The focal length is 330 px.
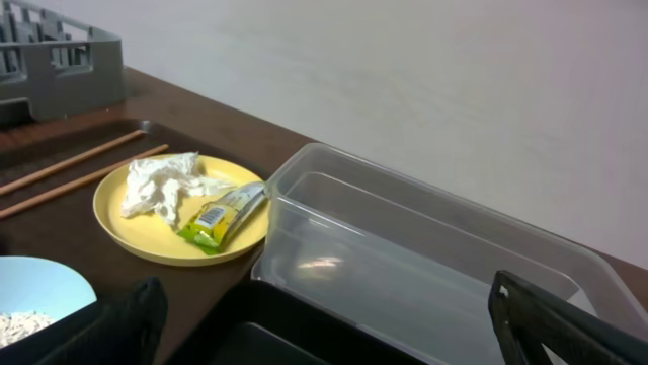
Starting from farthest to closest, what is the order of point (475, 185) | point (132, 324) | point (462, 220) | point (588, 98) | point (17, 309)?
point (475, 185) → point (588, 98) → point (462, 220) → point (17, 309) → point (132, 324)

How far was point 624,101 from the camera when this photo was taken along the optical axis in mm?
469

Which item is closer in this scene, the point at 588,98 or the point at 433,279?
the point at 433,279

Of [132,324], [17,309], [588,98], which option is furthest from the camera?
[588,98]

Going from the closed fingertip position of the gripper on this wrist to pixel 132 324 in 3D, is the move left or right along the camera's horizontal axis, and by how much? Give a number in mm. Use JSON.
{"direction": "left", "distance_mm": 46}

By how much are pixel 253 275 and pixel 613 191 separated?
57.0 cm

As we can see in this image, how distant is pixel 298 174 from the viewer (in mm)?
315

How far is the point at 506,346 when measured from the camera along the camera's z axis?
3.42 inches

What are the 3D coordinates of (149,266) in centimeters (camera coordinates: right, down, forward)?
(-15.2, 7.5, 28.9)

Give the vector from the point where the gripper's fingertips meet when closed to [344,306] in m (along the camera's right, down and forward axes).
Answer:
(0.021, 0.074, 0.191)

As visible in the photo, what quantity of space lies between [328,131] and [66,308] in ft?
1.59

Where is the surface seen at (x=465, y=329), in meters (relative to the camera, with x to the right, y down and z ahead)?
(0.114, 0.116, 0.257)

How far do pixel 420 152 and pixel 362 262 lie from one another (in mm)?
379

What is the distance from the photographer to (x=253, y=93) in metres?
0.65

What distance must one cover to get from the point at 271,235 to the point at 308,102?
389 mm

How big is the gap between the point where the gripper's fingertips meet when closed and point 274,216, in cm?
17.6

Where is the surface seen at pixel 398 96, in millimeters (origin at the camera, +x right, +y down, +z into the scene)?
(133, -145, 565)

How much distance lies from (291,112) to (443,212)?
1.261 feet

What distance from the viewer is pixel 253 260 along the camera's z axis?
32.1 cm

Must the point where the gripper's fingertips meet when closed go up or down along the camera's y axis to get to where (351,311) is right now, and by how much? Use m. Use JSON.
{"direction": "down", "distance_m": 0.079}

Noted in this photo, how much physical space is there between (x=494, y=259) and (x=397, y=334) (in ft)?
0.48

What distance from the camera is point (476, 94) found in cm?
52.6

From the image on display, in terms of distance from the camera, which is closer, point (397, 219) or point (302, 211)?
point (302, 211)

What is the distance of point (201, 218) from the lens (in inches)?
12.59

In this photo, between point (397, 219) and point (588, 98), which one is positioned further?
point (588, 98)

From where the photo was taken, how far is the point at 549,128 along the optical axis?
51.0cm

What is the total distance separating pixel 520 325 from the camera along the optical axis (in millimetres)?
81
